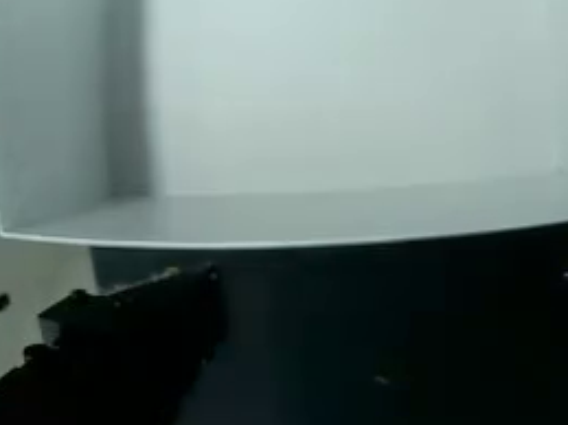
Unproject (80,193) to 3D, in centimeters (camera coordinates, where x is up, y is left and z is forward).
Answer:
(0.7, 16.5, 34.8)

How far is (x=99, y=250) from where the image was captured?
40.8cm

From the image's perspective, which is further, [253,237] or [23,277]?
[23,277]

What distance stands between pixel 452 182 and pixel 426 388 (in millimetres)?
185

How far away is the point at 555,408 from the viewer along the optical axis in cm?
35.5

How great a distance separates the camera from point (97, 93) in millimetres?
364

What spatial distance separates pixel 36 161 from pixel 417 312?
1.011ft

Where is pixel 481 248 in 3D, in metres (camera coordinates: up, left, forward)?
(-0.032, -0.149, 0.335)

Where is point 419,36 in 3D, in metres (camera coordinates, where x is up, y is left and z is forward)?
(0.127, -0.097, 0.307)

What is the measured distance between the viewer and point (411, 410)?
38.1cm

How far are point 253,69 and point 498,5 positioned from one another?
19.3 cm

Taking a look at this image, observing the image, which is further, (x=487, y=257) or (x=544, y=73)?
(x=487, y=257)

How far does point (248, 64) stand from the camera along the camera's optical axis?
1.112 ft

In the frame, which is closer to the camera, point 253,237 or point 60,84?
point 253,237

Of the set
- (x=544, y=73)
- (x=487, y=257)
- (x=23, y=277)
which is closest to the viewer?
(x=544, y=73)

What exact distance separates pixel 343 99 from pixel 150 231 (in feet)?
0.55

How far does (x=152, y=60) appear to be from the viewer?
356 millimetres

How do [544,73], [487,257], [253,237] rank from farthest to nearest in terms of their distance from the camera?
[487,257] > [544,73] > [253,237]

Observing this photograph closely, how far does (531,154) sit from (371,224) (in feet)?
0.54

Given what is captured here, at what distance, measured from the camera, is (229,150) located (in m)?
0.36

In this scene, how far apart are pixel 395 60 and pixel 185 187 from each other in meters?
0.19

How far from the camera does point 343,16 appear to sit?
1.036 ft

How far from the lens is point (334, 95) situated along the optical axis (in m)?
0.33
